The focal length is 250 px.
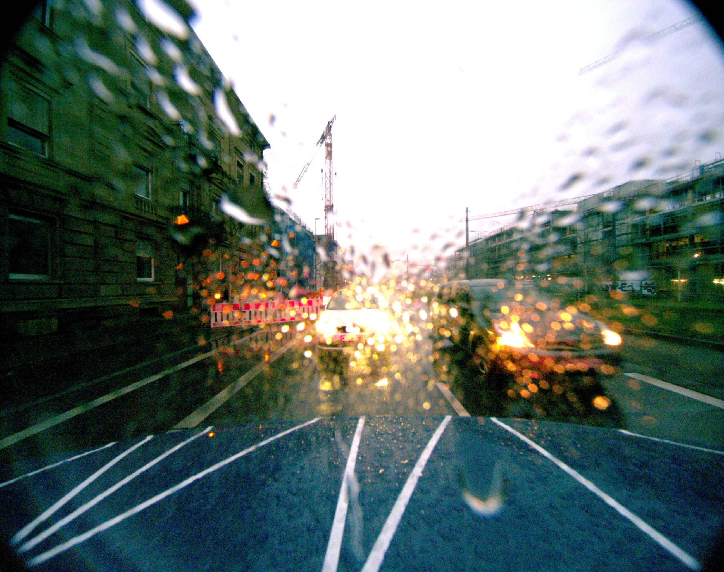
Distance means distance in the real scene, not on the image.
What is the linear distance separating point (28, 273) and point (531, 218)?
8693cm

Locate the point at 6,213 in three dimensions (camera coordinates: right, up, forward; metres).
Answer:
(-9.59, 2.02, 6.83)

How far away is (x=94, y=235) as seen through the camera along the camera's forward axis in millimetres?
8851

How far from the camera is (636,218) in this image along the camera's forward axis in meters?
44.3

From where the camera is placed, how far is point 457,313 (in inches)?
193

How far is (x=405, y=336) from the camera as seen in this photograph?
27.1 feet

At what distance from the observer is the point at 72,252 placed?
8.23 m

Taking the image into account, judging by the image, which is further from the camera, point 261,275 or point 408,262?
point 408,262

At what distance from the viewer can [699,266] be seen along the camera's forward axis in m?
36.3

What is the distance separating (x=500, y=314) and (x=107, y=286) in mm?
12852

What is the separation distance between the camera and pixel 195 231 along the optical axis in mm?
12408

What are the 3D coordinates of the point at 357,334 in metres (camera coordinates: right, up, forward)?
(-0.12, -0.97, 5.43)

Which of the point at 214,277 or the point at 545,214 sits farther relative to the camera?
the point at 545,214

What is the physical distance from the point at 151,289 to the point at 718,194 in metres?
61.3

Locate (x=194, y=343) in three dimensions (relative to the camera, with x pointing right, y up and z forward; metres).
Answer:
(-5.28, -1.71, 7.96)

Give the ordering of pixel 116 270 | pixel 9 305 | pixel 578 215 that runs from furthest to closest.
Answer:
pixel 578 215 → pixel 116 270 → pixel 9 305

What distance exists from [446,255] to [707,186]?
40.5 m

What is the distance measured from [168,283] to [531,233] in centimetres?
8326

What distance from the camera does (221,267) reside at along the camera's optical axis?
1689 cm

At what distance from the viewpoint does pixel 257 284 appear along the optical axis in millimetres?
22341

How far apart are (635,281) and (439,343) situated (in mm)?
52046

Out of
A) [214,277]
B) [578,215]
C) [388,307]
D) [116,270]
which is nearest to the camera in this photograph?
[388,307]

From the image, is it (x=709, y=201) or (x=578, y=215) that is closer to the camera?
(x=709, y=201)
